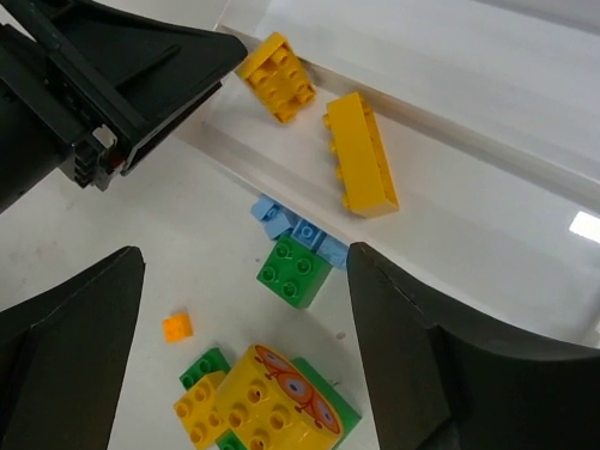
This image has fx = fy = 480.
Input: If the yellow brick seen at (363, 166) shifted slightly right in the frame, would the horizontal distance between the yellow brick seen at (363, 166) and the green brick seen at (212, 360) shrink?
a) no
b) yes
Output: a
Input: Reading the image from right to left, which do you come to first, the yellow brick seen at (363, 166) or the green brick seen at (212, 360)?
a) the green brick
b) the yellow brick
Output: b
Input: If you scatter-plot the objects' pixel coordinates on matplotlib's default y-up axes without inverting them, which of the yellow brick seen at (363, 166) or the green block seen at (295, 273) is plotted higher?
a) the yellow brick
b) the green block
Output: b
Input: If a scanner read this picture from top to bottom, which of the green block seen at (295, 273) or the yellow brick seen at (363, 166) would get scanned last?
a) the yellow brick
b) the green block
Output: b
